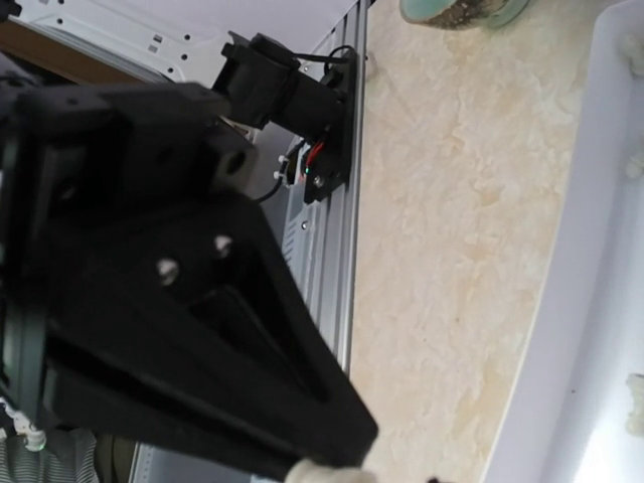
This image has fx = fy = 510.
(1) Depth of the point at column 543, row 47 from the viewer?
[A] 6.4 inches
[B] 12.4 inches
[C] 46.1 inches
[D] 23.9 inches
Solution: [B] 12.4 inches
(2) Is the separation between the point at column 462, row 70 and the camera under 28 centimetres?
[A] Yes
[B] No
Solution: [B] No
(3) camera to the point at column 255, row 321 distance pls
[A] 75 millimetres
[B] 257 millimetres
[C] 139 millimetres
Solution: [C] 139 millimetres
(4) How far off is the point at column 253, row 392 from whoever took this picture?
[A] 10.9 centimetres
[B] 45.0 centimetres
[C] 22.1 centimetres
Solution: [A] 10.9 centimetres
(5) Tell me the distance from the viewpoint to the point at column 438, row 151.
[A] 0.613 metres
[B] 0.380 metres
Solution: [B] 0.380 metres
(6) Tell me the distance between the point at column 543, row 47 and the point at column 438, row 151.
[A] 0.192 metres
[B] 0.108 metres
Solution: [B] 0.108 metres
